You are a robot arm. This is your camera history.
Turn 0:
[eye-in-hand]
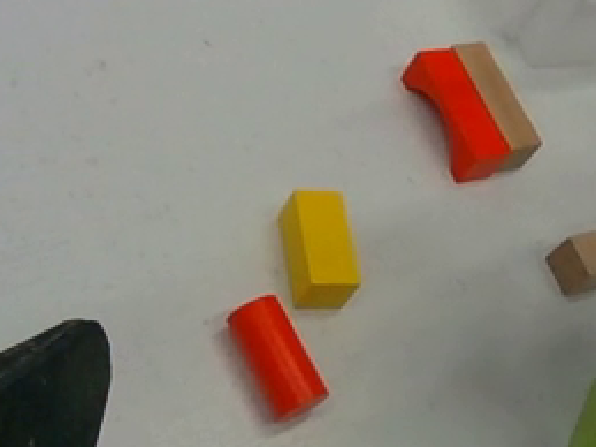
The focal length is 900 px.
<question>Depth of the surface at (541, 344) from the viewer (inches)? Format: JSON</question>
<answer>{"answer_in": 18.2}</answer>
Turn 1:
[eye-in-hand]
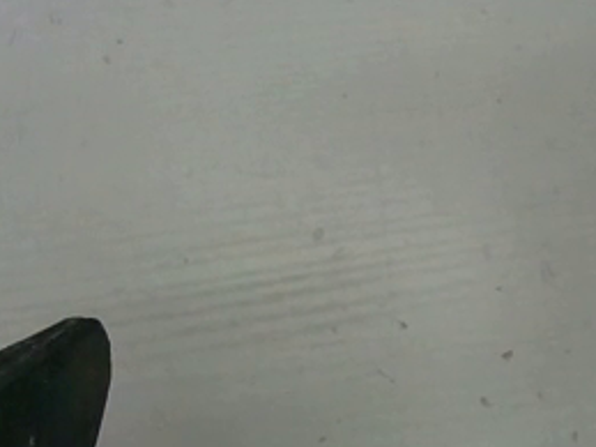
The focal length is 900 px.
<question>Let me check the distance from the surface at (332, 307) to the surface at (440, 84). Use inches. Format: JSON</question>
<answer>{"answer_in": 3.1}</answer>
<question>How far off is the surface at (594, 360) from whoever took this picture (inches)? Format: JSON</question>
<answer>{"answer_in": 10.5}</answer>
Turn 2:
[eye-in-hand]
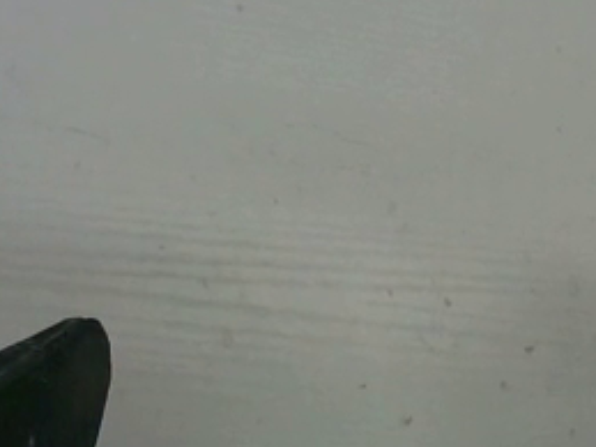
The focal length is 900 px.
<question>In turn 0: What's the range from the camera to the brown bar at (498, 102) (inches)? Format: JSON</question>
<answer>{"answer_in": 20.3}</answer>
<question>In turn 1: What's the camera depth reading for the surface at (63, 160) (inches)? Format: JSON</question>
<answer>{"answer_in": 10.1}</answer>
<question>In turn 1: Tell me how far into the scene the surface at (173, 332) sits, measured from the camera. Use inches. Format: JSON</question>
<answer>{"answer_in": 9.8}</answer>
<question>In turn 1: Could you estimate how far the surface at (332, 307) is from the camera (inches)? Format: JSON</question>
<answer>{"answer_in": 10.1}</answer>
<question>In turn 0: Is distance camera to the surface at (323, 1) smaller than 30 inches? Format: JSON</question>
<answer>{"answer": true}</answer>
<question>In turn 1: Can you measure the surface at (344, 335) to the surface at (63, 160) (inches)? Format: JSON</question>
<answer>{"answer_in": 3.6}</answer>
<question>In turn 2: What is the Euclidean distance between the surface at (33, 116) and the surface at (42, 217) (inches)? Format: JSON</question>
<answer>{"answer_in": 1.1}</answer>
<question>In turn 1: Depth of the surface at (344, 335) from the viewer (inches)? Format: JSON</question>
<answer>{"answer_in": 10.1}</answer>
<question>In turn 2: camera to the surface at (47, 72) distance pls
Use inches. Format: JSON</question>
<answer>{"answer_in": 10.3}</answer>
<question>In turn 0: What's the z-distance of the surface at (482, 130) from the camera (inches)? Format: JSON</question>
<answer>{"answer_in": 19.8}</answer>
